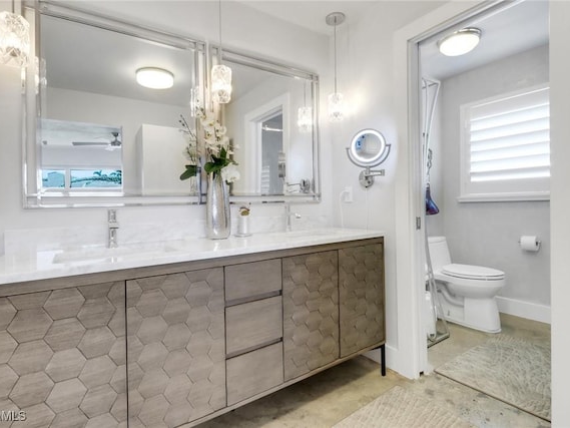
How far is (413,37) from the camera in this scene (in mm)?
1853

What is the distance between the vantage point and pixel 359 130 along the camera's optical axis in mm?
2226

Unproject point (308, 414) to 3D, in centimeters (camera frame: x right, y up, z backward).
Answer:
(12, -106, -162)

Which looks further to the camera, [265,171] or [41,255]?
[265,171]

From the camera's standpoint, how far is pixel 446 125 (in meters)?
3.32

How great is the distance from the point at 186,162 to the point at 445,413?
1978mm

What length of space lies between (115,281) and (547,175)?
3282 millimetres

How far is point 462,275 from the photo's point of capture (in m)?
2.63

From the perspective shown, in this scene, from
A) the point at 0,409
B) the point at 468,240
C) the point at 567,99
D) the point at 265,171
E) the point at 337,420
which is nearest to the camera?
the point at 0,409

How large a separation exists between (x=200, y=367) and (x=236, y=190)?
44.0 inches

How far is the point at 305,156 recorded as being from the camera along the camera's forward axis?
2.35 m

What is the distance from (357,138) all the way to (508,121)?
171 cm

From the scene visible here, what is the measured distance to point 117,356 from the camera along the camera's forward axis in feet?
3.51

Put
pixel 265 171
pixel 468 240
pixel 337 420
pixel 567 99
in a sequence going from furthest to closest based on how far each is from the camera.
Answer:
1. pixel 468 240
2. pixel 265 171
3. pixel 337 420
4. pixel 567 99

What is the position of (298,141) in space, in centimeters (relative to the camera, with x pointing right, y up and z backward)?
(10, 55, -233)

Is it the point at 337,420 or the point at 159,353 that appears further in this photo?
the point at 337,420

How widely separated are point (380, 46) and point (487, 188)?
6.04ft

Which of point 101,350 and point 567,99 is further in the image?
point 567,99

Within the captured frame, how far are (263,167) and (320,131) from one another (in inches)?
22.9

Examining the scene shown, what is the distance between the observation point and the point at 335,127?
8.02 feet

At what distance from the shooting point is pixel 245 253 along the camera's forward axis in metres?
1.37

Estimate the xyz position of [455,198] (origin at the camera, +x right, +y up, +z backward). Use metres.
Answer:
(1.79, 0.16, -3.26)

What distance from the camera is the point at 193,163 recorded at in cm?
185
